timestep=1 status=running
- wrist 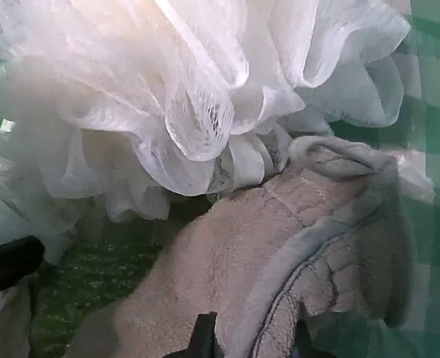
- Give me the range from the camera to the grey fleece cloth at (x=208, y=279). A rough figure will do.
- Approximately 12 centimeters.
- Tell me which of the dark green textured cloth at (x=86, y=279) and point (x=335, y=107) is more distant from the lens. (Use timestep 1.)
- The dark green textured cloth at (x=86, y=279) is the farther one.
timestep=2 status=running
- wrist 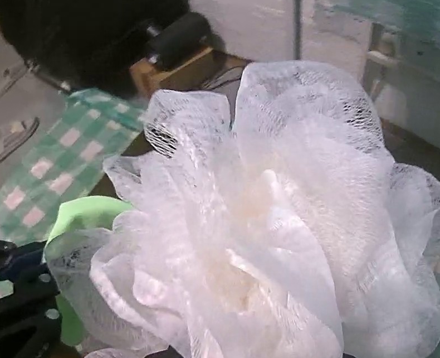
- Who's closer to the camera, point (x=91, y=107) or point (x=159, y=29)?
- The closer one is point (x=91, y=107).
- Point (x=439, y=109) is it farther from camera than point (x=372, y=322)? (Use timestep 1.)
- yes
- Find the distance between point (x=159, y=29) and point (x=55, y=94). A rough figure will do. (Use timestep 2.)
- They're about 57 centimeters apart.
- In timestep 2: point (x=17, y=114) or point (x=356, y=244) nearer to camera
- I'd say point (x=356, y=244).
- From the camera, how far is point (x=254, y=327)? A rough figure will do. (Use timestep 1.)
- The depth is 10 centimeters.
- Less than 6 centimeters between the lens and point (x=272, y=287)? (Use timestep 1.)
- no
